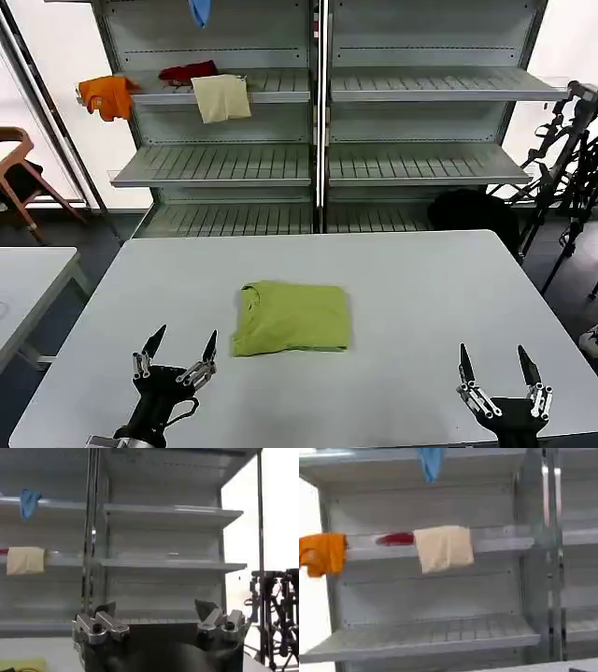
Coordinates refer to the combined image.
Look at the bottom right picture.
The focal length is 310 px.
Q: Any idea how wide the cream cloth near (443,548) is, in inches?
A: Around 7.6 in across.
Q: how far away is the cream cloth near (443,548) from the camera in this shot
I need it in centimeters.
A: The camera is 109.2 cm from the cream cloth near (443,548).
